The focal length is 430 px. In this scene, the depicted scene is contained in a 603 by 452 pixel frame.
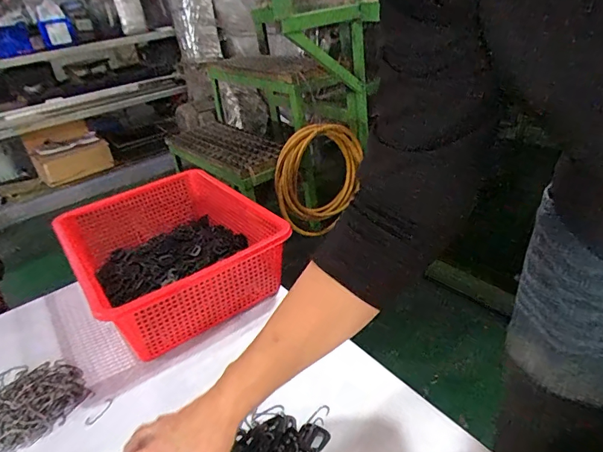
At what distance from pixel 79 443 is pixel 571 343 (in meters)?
0.544

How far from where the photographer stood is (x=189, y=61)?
2.297 metres

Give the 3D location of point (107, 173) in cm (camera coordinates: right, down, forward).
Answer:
(-112.8, -30.7, 247.4)

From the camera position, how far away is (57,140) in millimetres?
2328

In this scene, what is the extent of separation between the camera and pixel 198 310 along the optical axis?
564mm

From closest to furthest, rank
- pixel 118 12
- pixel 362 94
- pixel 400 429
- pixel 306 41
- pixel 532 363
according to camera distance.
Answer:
pixel 400 429 → pixel 532 363 → pixel 306 41 → pixel 362 94 → pixel 118 12

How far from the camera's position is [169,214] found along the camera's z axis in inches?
31.81

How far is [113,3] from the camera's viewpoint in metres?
2.147

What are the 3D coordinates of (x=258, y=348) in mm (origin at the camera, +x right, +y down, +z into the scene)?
(-37, 105, 362)

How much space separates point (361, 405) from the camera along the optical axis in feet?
1.560

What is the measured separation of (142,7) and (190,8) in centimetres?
39.1

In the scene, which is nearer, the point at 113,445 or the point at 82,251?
the point at 113,445

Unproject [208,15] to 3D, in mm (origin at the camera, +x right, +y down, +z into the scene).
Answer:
(-467, -1060, 2146)

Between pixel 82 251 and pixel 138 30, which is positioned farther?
pixel 138 30

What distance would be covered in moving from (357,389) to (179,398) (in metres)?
0.212

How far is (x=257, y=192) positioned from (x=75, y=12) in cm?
158.6

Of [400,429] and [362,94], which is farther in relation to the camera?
[362,94]

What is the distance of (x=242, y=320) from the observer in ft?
2.006

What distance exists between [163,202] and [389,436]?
0.573 metres

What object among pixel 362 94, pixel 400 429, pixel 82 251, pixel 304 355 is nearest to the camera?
pixel 304 355

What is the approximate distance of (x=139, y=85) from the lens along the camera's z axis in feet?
8.129

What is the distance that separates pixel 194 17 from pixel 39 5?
75.2cm

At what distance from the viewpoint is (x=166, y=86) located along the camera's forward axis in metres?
2.536
